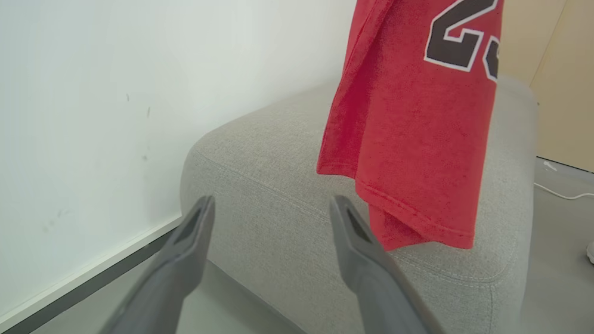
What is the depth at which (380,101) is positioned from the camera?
29.2 centimetres

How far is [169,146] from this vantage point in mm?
628

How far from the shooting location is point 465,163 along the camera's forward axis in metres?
0.255

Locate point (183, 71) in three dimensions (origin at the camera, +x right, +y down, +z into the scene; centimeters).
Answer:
(-23.9, -20.3, 60.7)

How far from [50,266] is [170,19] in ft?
1.732

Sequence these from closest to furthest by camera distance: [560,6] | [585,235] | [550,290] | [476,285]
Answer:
[476,285], [550,290], [585,235], [560,6]

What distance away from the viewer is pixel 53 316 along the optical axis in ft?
1.625

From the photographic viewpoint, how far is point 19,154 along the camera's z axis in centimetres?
40.0

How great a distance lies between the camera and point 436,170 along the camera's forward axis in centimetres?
26.5

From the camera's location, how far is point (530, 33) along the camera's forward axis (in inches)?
45.90

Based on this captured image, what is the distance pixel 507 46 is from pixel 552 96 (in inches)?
10.34

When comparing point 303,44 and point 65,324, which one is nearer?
point 65,324

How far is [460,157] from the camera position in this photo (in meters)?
0.256

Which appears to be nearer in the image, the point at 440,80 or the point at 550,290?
the point at 440,80

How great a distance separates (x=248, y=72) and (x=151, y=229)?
467 millimetres

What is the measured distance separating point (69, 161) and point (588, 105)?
1664 millimetres

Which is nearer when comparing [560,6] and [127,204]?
[127,204]

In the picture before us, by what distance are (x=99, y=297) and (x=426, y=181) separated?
0.664 meters

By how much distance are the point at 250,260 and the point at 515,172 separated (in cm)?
46.0

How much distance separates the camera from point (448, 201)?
260mm

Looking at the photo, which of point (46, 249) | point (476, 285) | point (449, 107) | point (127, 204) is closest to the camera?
point (449, 107)

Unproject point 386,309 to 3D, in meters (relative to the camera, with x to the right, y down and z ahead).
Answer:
(0.025, 0.039, 0.076)

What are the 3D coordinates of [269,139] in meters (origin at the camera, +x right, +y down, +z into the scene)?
(-0.047, -0.048, 0.504)
